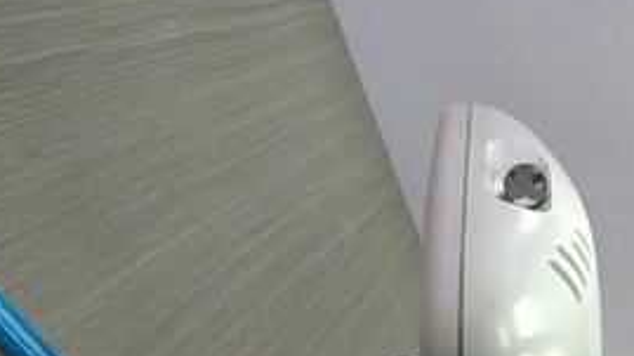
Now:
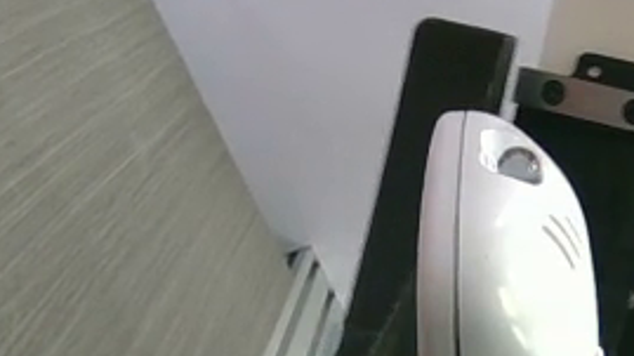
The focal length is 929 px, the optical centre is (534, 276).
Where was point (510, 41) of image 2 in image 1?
moved
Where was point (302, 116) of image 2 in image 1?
hidden
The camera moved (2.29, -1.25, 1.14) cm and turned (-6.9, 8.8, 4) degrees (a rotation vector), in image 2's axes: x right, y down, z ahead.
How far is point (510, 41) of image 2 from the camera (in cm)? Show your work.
Same point in image 1: it moved, so can't triangulate
Depth ≈ 20.3 cm
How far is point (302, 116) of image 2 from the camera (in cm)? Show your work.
Same point in image 1: hidden, so can't triangulate
Depth ≈ 69.6 cm
